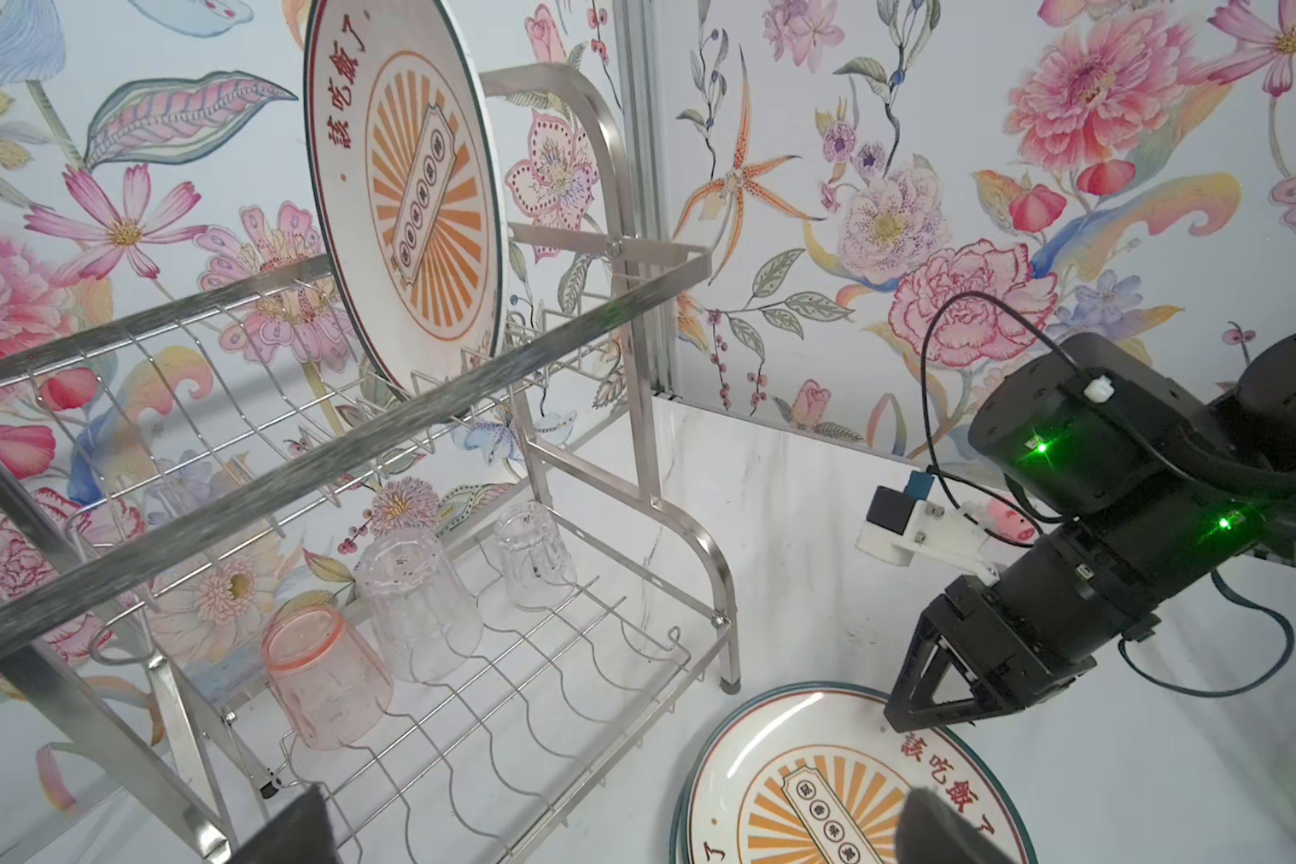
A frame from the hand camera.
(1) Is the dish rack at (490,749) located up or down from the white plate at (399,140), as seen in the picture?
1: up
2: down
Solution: 2
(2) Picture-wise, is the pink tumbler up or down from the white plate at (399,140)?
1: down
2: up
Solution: 1
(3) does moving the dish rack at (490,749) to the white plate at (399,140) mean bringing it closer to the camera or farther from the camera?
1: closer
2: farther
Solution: 1
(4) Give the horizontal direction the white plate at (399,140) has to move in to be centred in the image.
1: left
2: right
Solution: 2
